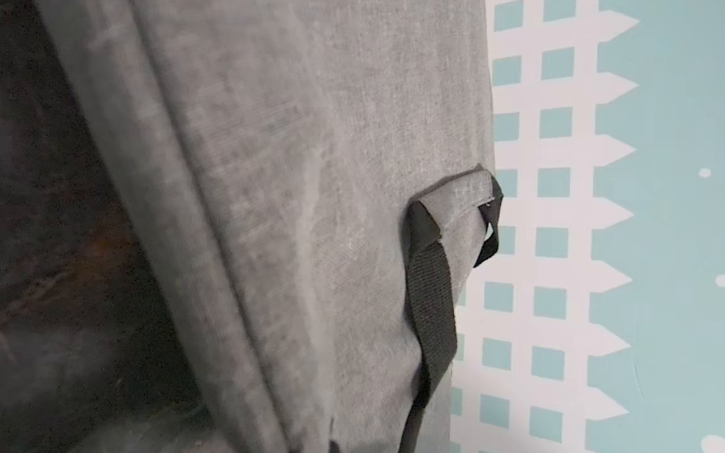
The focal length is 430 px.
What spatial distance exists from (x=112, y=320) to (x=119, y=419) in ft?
0.076

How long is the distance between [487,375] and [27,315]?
19.97 inches

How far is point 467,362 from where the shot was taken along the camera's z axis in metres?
0.526

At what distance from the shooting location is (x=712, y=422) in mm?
445

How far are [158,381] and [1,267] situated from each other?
1.97 inches

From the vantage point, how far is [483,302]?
20.57 inches

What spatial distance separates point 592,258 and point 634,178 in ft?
0.270

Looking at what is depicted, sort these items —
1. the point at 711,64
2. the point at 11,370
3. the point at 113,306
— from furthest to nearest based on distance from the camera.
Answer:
1. the point at 711,64
2. the point at 113,306
3. the point at 11,370

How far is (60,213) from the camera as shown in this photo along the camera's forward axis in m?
0.080

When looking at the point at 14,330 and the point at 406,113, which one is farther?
the point at 406,113

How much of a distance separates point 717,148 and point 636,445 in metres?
0.272

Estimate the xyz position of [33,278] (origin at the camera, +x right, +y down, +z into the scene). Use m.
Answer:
(-0.066, 0.010, 0.076)

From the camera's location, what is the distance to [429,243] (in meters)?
0.198

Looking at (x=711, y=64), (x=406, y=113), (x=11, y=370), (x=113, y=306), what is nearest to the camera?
(x=11, y=370)

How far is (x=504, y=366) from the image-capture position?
1.677ft

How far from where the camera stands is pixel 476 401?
520 millimetres

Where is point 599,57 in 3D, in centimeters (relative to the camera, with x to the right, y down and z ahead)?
(23.9, -16.4, 49.4)

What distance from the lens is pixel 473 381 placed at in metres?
0.523

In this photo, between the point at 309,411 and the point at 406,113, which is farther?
the point at 406,113

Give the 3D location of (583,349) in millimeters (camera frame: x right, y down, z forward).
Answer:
(219, 118, 484)

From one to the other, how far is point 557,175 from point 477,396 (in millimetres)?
247

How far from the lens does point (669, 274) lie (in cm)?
46.2

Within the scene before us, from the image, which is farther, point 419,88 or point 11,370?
point 419,88
